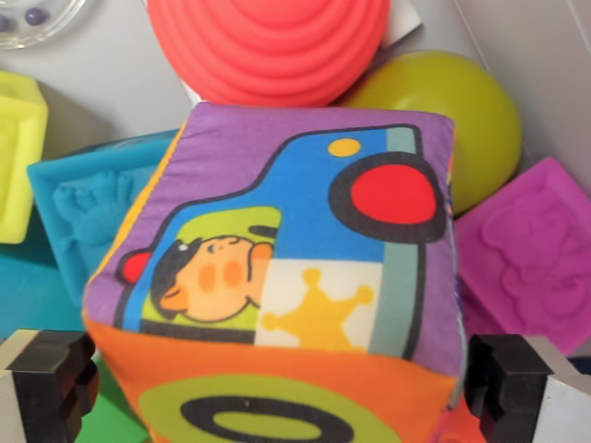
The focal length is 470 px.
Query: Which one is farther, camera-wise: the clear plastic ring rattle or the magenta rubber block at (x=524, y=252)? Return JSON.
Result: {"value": "clear plastic ring rattle"}
